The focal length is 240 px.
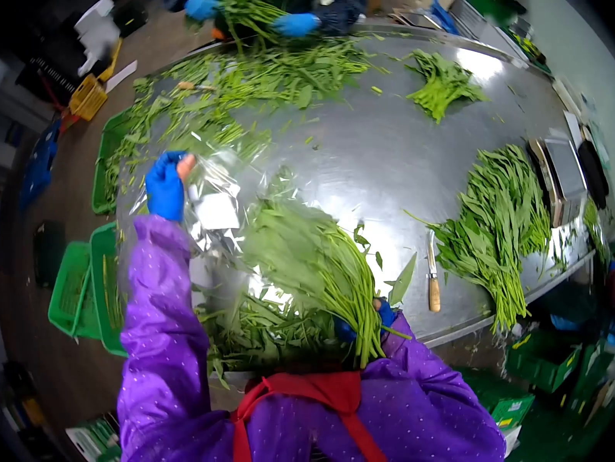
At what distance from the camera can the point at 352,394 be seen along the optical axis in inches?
10.32

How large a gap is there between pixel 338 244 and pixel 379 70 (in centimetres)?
62.2

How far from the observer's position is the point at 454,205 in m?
0.551

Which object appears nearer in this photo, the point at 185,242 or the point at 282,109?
the point at 185,242

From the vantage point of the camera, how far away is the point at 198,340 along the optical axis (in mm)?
314

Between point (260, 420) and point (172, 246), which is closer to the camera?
point (260, 420)

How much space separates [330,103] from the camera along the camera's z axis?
60.3 centimetres

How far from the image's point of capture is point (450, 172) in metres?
0.565

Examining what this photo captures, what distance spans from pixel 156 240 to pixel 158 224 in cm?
2.2

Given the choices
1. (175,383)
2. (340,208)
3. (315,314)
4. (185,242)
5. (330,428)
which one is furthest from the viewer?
(340,208)

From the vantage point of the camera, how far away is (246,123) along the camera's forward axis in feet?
2.008

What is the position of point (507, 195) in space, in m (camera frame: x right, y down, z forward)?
(0.563, -0.101, 0.484)

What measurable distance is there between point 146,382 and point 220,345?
1.035ft

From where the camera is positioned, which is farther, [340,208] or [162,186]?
[340,208]

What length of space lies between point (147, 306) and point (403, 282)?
1.739ft

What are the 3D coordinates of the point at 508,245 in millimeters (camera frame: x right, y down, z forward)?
(532, 37, 455)

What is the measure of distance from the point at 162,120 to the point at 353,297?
0.774 metres

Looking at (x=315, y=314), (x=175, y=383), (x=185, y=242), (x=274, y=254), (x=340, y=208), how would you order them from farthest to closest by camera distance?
1. (x=340, y=208)
2. (x=315, y=314)
3. (x=274, y=254)
4. (x=185, y=242)
5. (x=175, y=383)

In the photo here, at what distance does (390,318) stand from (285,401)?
0.239 meters

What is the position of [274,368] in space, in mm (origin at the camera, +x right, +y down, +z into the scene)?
(-73, 310, 466)

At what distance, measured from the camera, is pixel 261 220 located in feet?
1.241

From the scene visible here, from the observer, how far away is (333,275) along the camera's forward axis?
0.368 m

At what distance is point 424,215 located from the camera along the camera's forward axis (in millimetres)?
553
